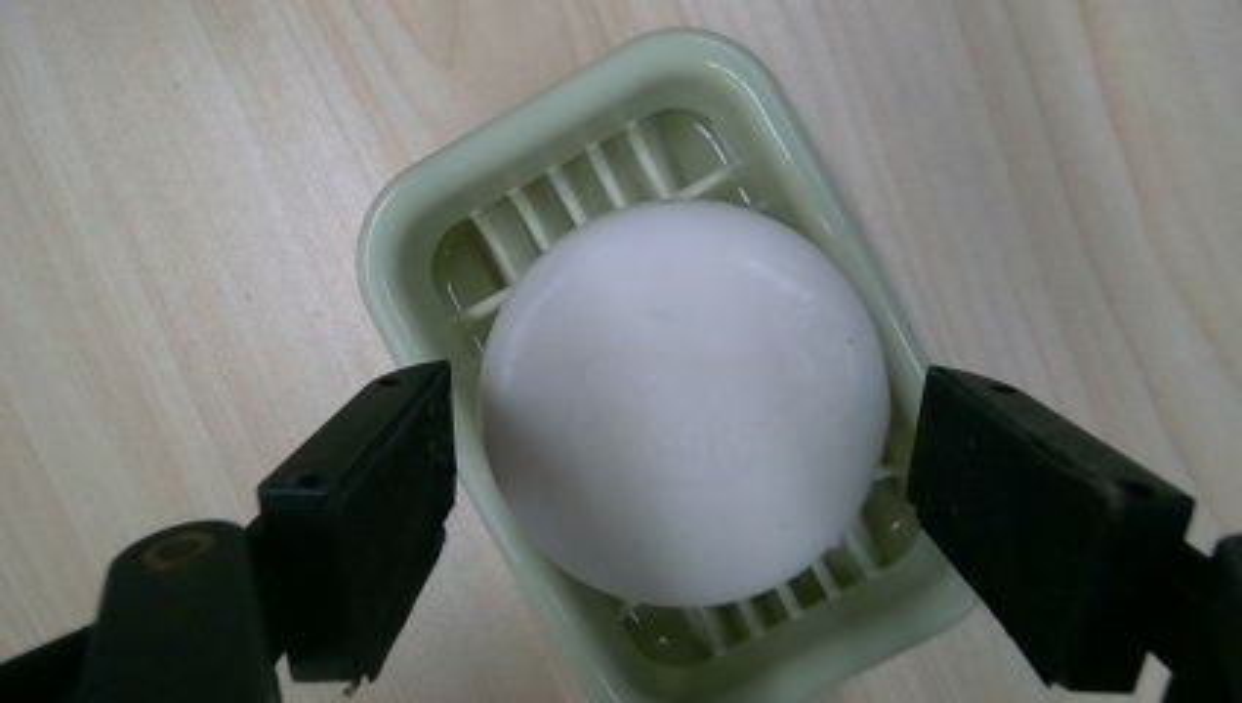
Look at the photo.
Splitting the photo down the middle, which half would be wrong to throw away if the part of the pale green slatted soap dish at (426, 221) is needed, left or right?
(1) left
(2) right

1

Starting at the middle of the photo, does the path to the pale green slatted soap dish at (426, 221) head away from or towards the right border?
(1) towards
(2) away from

2

